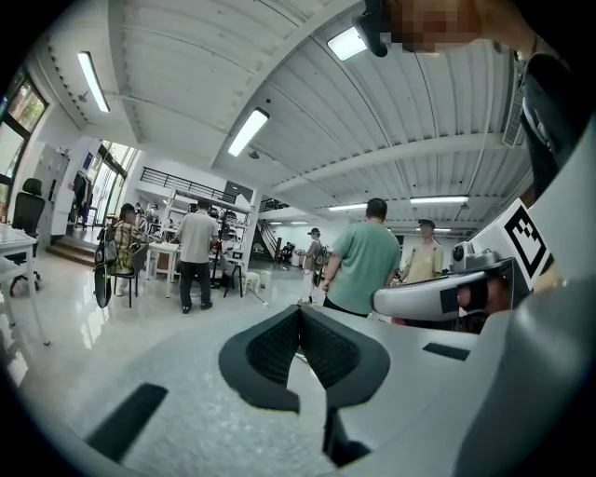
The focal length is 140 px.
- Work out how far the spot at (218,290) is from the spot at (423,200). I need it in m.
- 4.60 m
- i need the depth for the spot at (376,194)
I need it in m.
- 3.38 m
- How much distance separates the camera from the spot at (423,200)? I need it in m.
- 2.27 m
